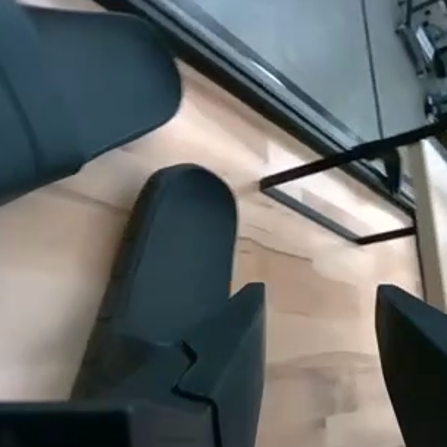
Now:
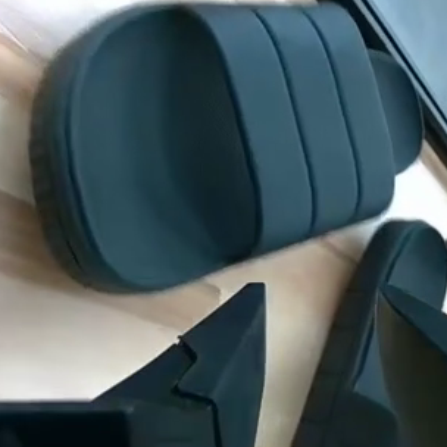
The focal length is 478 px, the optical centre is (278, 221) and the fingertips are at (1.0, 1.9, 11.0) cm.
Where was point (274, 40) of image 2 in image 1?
out of view
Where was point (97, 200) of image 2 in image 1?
out of view
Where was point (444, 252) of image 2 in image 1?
[224, 188]
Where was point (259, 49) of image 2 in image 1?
out of view
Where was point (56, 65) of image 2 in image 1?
out of view
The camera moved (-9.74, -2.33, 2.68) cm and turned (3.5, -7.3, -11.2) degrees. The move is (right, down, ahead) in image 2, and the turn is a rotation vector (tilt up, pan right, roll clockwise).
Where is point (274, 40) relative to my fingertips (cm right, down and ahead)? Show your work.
Match in image 1: out of view, so can't triangulate
Estimated depth ≈ 16.4 cm
Right of the camera = (x - centre x) × depth / focal length = (274 - 278) × 16.4 / 478 = -0.1 cm
Down from the camera = (y - centre y) × depth / focal length = (40 - 221) × 16.4 / 478 = -6.2 cm
Offset = (right, down, depth) - fingertips = (-0.1, -6.2, 16.4) - (1.0, 1.9, 11.0) = (-1.1, -8.1, 5.4) cm
Would the fingertips close on that exact spot? no
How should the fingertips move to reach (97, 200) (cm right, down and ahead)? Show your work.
Match in image 1: out of view, so can't triangulate
Estimated depth ≈ 13.4 cm
Right of the camera = (x - centre x) × depth / focal length = (97 - 278) × 13.4 / 478 = -5.1 cm
Down from the camera = (y - centre y) × depth / focal length = (200 - 221) × 13.4 / 478 = -0.6 cm
Offset = (right, down, depth) - fingertips = (-5.1, -0.6, 13.4) - (1.0, 1.9, 11.0) = (-6.1, -2.5, 2.4) cm
Would the fingertips close on that exact spot? no
